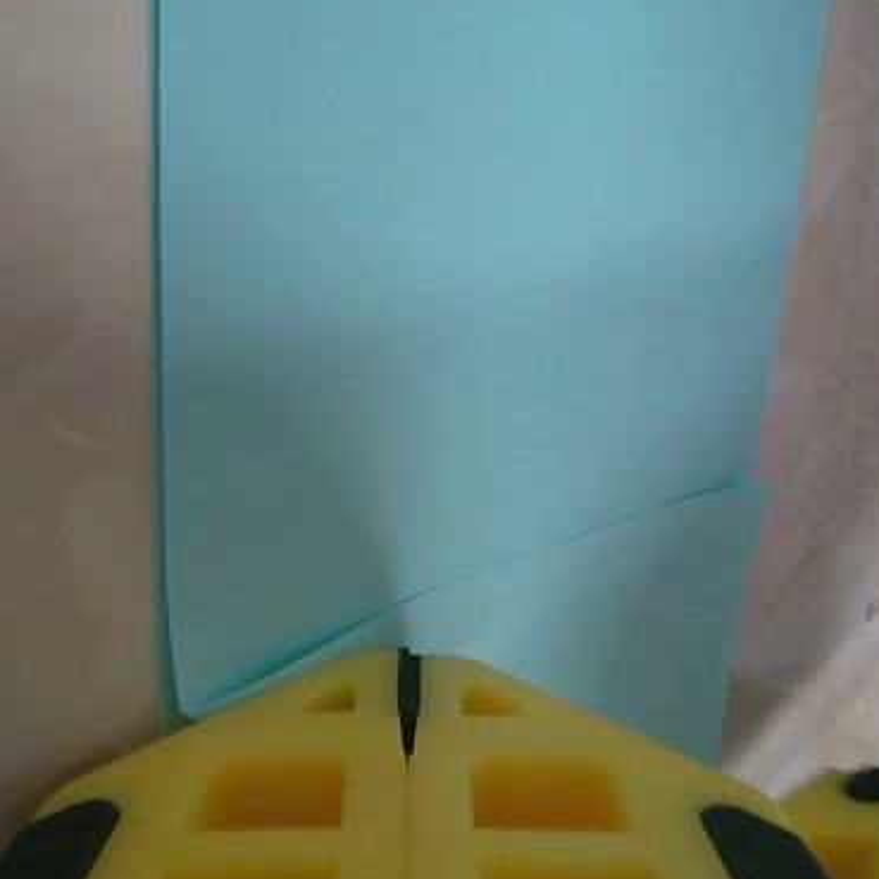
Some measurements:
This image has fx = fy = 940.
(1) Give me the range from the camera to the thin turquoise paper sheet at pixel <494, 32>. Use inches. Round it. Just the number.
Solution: 3
